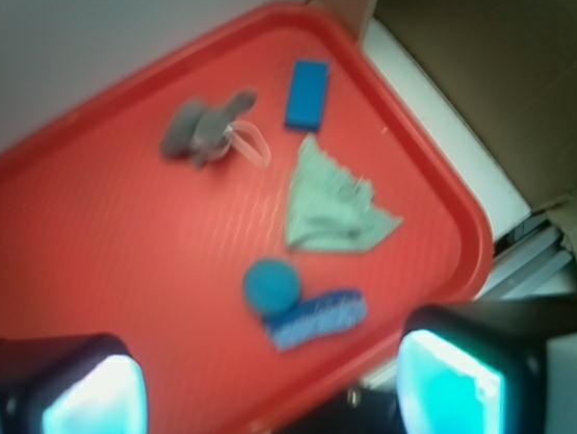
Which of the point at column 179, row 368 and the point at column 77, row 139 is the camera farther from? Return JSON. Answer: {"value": "point at column 77, row 139"}
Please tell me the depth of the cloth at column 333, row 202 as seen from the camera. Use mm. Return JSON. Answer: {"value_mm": 262}
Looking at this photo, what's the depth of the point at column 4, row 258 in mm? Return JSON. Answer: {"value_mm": 274}
